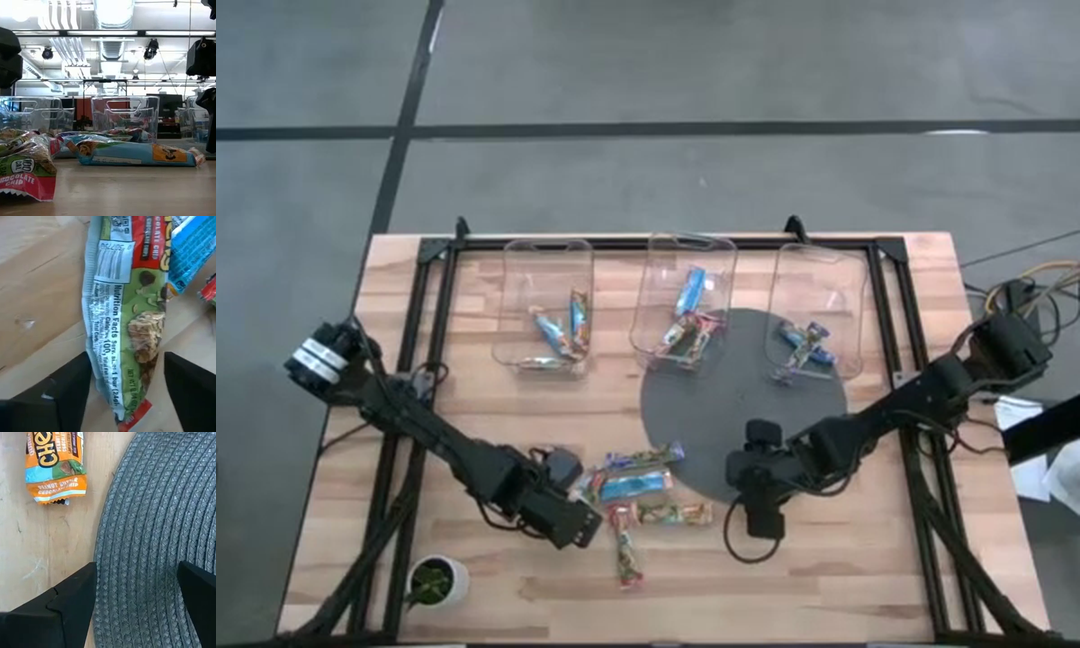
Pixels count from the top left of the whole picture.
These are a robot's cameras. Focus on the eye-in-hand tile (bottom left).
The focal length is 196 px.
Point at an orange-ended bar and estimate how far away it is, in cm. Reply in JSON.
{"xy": [53, 468], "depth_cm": 10.9}
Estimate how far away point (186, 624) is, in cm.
10.8
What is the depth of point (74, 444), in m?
0.11
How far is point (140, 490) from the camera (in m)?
0.12
